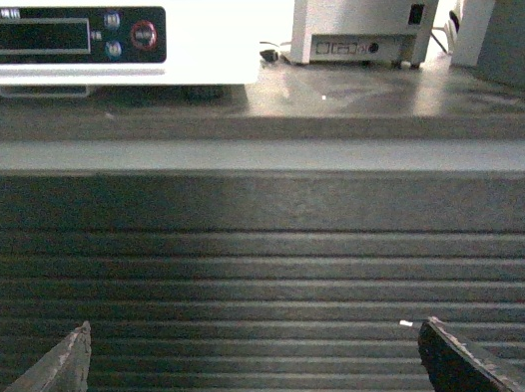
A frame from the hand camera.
Should the end effector go left or right so it's aligned with the scale at (77, 41)?
left
How far forward until the jaws are level with the scale at (77, 41)? In mm, please. Number only.
251
Determine the vertical component, in the gripper camera image, of the scale at (77, 41)'s offset from the gripper's pointing line. In mm, please. Number only. Use signs: + is down.
-54
